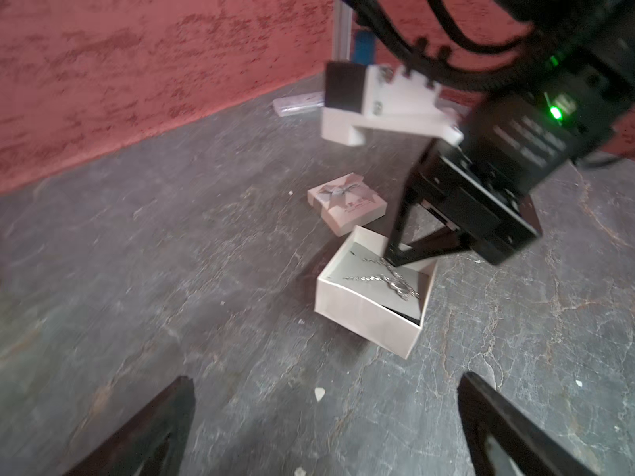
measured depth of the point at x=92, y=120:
0.43 metres
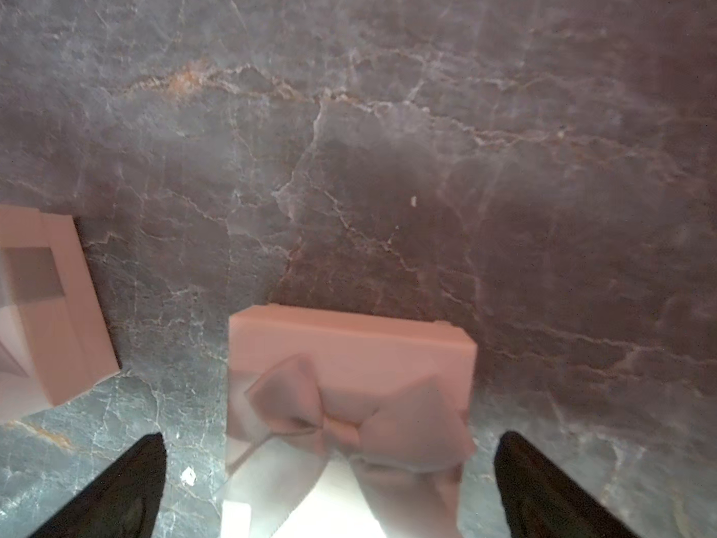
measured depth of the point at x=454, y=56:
0.13 metres
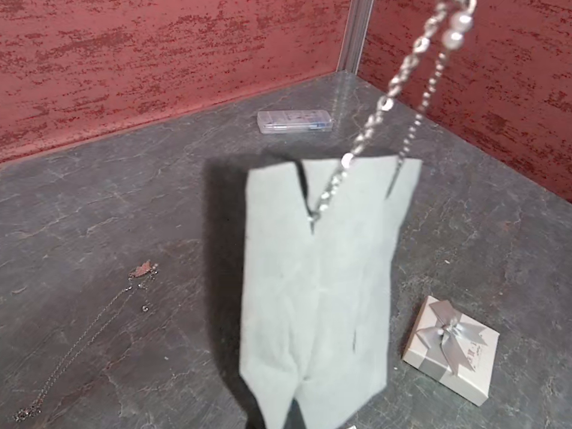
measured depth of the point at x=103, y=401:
0.34 metres
